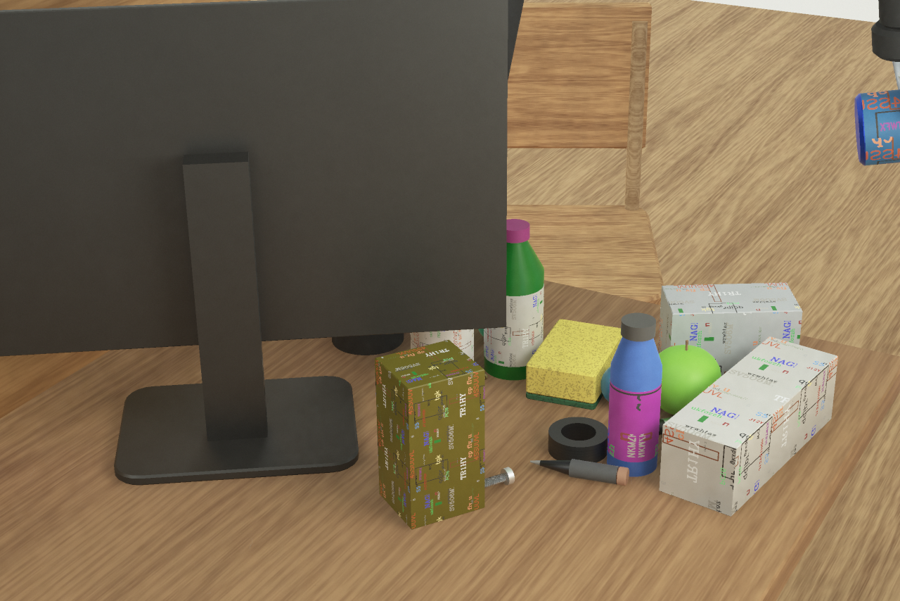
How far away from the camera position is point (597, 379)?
1474mm

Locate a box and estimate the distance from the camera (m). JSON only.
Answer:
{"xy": [747, 425], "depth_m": 1.318}

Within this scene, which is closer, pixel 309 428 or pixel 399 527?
pixel 399 527

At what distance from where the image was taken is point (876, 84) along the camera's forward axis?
16.721ft

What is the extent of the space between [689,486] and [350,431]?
31.8cm

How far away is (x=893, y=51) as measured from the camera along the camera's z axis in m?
1.511

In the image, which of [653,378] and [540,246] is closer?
[653,378]

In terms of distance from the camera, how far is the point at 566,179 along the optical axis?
170.54 inches

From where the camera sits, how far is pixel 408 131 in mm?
1338

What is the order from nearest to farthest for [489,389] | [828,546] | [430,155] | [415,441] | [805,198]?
[415,441], [430,155], [489,389], [828,546], [805,198]

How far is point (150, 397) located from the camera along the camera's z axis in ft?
4.902

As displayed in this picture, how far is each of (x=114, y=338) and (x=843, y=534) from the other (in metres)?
1.719

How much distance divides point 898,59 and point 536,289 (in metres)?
0.422

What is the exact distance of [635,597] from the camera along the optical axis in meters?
1.212

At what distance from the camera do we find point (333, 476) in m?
1.380

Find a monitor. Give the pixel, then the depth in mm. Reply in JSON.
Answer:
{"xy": [249, 204], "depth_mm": 1323}

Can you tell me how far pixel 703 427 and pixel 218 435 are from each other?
0.441m

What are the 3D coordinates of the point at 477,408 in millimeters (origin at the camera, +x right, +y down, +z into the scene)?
(23, 90, 1284)

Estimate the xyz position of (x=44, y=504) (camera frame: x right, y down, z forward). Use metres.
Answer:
(-0.353, 0.178, 1.342)
